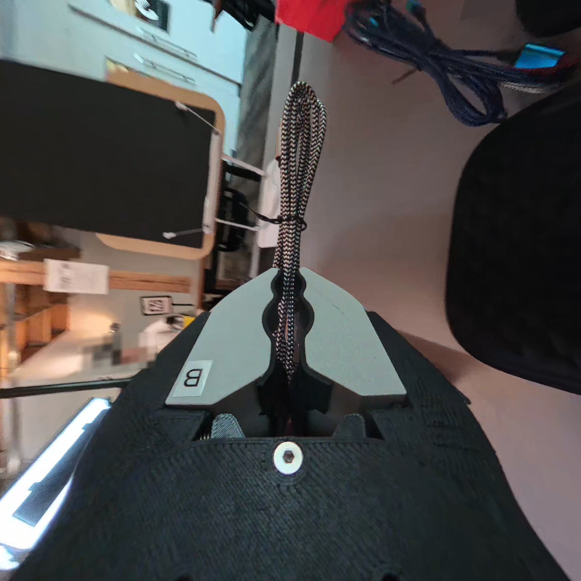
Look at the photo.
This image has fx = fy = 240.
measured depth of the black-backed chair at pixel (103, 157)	48.6 centimetres
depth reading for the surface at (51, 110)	46.2 centimetres
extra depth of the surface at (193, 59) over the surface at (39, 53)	76.2 centimetres
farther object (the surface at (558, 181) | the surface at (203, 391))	the surface at (558, 181)
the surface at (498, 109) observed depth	17.5 centimetres
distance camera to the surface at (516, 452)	16.8 centimetres
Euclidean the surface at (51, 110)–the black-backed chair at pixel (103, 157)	11.3 centimetres
